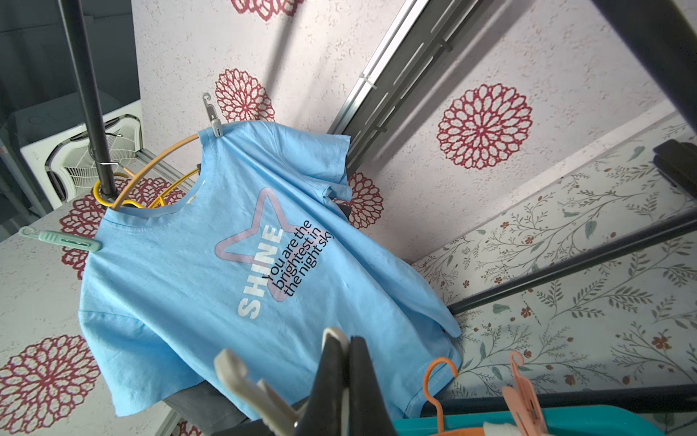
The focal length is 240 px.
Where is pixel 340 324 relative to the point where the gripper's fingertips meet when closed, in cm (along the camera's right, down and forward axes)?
(-1.0, 13.6, 34.5)

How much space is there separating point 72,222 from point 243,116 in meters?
0.56

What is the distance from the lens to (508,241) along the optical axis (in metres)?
0.50

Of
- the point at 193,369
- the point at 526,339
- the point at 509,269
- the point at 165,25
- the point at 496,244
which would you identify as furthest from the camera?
the point at 165,25

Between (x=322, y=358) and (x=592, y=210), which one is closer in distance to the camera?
(x=322, y=358)

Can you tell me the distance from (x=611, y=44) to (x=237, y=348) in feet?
2.38

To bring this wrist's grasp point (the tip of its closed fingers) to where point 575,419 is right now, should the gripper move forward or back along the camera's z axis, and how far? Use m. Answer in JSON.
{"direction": "forward", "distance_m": 0.107}

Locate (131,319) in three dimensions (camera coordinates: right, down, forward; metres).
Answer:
(-0.304, 0.141, 0.345)

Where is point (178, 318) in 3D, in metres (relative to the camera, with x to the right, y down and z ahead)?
(-0.245, 0.142, 0.355)

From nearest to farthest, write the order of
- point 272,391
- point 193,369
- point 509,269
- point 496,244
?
point 272,391 < point 193,369 < point 509,269 < point 496,244

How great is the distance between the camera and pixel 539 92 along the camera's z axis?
43.6 cm

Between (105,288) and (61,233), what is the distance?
85 millimetres

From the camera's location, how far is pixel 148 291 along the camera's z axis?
13.76 inches

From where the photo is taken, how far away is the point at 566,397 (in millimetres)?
276

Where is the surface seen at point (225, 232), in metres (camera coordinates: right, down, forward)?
(-0.196, 0.029, 0.398)

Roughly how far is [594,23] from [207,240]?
0.67 meters

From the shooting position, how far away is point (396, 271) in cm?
46.3

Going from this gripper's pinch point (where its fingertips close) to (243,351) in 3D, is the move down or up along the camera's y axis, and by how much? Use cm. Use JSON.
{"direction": "down", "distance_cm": 14.9}

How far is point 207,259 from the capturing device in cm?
38.0

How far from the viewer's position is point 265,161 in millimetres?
433

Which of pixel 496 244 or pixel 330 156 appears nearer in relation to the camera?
pixel 330 156

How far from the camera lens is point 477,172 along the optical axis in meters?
0.56

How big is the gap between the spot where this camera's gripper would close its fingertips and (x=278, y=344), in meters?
0.35

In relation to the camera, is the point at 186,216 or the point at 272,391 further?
the point at 186,216

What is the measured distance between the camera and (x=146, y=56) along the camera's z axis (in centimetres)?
61.6

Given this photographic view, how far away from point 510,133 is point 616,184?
180mm

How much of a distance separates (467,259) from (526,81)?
13.72 inches
